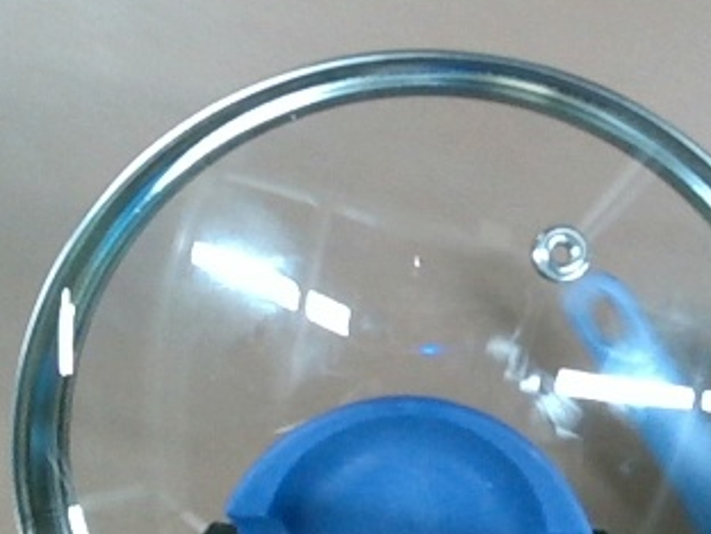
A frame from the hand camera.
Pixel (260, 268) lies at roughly 28 cm from the camera.
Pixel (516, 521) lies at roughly 13 cm from the camera.
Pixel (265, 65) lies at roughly 49 cm from the camera.
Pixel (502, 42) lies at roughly 48 cm from the camera.
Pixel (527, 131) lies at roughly 39 cm from the camera.
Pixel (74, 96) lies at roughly 51 cm from the camera.
